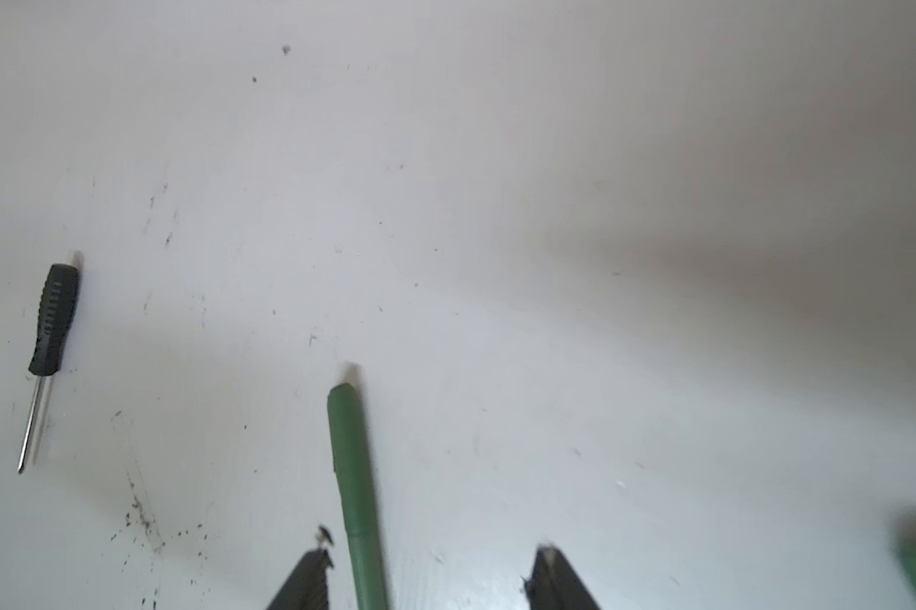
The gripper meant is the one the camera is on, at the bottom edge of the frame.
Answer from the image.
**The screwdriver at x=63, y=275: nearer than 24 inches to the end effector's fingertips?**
yes

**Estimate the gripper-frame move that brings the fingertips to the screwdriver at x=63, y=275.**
left 9.6 inches, down 1.8 inches, forward 9.5 inches

